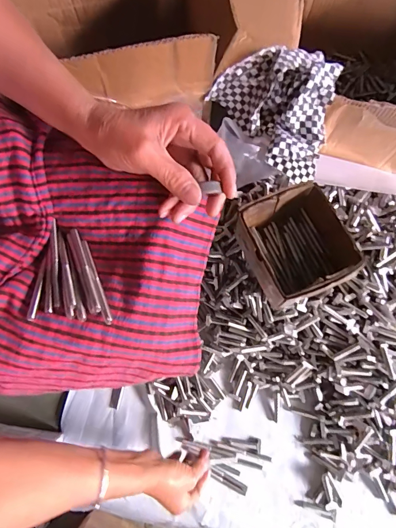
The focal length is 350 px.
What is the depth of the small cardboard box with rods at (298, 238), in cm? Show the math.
Opposite edges: (269, 194), (322, 293)
True size ≈ 17.2 cm
Size in the image = √((322 − 269)² + (293 − 194)²) = 112 px
Distance = focal length × true size / size in the image = 350 × 17.2 / 112 = 53.8 cm
